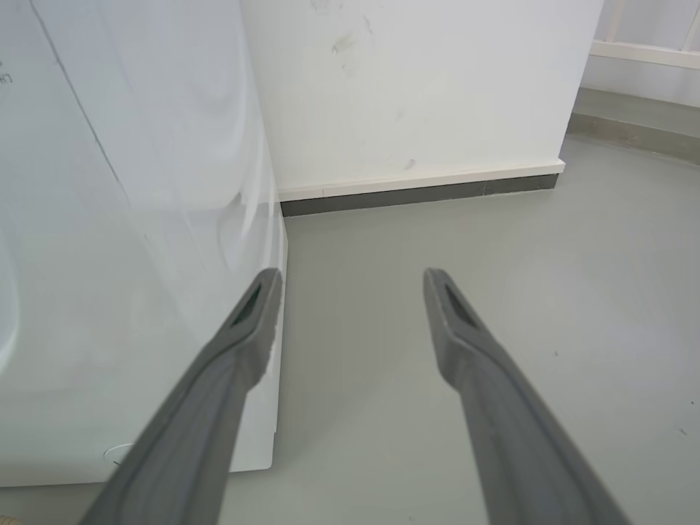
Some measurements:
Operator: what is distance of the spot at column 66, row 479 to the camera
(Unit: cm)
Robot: around 41.5 cm
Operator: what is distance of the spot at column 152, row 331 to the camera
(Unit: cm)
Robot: around 24.8 cm
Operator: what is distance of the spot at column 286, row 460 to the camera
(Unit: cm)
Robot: around 47.1 cm
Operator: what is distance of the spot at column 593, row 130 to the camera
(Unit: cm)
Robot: around 112.6 cm
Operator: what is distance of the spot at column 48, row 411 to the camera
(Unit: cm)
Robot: around 30.6 cm
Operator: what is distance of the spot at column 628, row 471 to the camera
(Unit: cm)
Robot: around 43.2 cm
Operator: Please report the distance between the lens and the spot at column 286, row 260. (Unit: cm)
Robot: around 76.7 cm
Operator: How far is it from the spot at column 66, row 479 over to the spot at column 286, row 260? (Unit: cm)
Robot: around 48.6 cm
